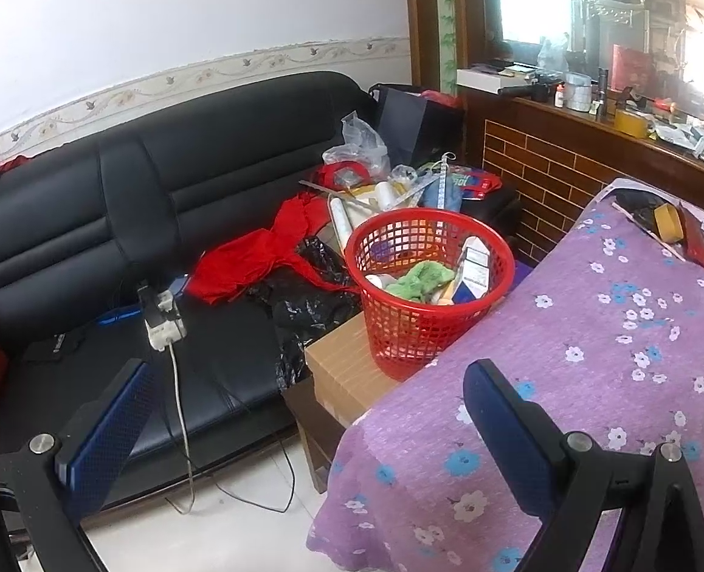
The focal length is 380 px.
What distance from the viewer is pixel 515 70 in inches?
42.03

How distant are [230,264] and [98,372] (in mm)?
486

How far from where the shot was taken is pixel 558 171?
1.018 m

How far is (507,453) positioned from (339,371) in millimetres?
467

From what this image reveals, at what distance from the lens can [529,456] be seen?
0.245 ft

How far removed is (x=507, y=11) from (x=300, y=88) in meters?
0.890

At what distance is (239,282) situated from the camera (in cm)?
97.1

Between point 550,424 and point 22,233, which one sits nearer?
point 550,424

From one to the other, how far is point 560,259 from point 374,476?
388 millimetres

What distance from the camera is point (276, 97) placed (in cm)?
114.2

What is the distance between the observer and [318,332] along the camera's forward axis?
838mm

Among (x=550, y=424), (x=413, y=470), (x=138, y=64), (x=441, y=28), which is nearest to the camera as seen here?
(x=550, y=424)

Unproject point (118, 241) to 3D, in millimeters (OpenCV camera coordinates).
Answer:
(-673, -119, 924)

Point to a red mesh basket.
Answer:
(428, 287)

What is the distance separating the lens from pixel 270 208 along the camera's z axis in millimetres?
1162

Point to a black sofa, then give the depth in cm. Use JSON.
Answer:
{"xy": [82, 237], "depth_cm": 86.4}

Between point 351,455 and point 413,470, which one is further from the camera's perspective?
point 351,455

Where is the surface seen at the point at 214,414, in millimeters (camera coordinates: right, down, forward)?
(-281, 276, 715)

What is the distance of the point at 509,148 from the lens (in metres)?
1.159
